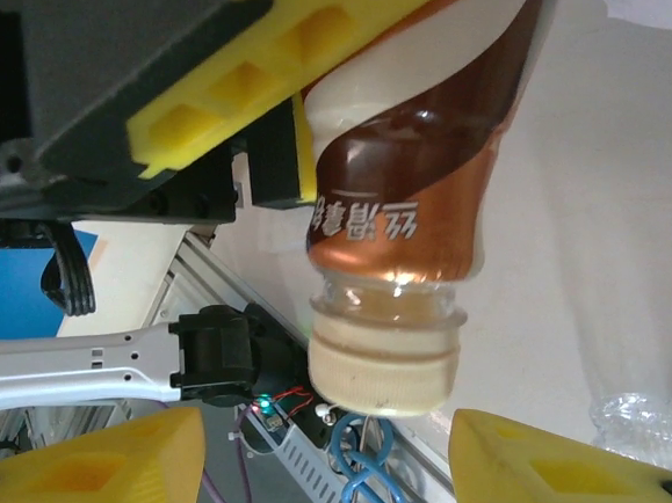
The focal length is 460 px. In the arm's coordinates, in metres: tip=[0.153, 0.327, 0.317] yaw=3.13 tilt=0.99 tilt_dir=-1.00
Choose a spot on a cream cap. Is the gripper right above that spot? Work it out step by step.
Cream cap: at (383, 363)
Where the gripper would land: (602, 418)
Gap right in the image ≈ 0.022 m, ignoring height (the point only appears left of the landing spot because of the viewpoint)
Gap up in the image ≈ 0.011 m
Image right, in the arm's axes = (cos(yaw), sin(yaw)) = (cos(3.13), sin(3.13)) = (-1.000, 0.012)
Image up, in the arm's axes = (-sin(yaw), cos(yaw)) = (-0.012, -1.000)
Move = gap right · image right + gap up · image up = 0.022 · (-1.000, 0.012) + 0.011 · (-0.012, -1.000) = (-0.022, -0.011) m
Goal = tip + move = (0.153, 0.327) + (-0.022, -0.011) = (0.131, 0.316) m
Length of the move = √((-0.022)² + (-0.011)²) = 0.025 m
Lined up (within 0.02 m)? 0.025 ≥ 0.02, so no
